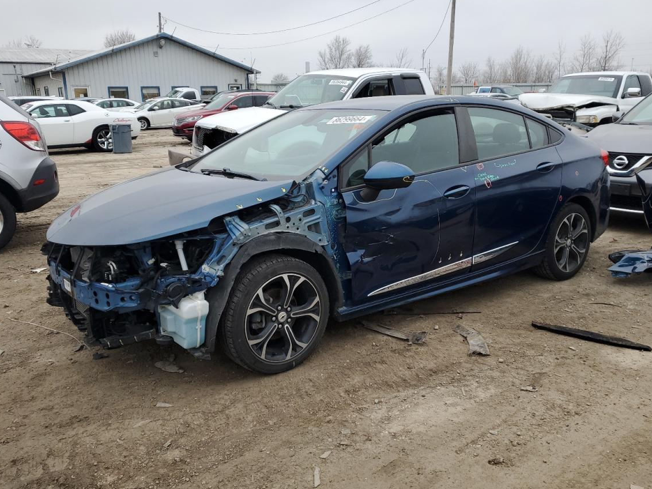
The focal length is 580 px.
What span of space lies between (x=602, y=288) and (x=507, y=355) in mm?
1827

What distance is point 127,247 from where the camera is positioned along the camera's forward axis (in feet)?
10.8

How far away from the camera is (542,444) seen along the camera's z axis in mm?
2919

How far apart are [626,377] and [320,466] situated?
205 centimetres

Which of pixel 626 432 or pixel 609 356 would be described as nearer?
pixel 626 432

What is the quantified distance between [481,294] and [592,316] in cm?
90

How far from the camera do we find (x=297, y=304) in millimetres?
3705

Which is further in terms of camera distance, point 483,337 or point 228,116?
point 228,116

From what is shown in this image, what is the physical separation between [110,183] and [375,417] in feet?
31.2

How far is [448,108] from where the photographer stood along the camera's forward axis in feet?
14.6

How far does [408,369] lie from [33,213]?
6.92 m

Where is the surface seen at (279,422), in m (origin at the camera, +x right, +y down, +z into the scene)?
(-0.25, 0.97, 3.16)

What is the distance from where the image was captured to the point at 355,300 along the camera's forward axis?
3861 mm

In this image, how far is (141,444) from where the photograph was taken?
9.79 ft

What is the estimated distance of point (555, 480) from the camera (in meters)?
2.66

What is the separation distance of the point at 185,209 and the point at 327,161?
1.01m

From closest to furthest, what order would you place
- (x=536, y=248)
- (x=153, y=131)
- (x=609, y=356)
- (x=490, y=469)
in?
(x=490, y=469) → (x=609, y=356) → (x=536, y=248) → (x=153, y=131)

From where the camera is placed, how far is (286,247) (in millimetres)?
3476

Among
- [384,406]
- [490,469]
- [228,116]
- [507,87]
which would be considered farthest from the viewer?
[507,87]

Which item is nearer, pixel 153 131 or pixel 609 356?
pixel 609 356

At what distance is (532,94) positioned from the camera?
1294 cm

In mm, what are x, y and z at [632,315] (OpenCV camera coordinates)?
(2419, 561, 4609)

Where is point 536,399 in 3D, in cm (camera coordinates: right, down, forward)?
(121, 89, 334)
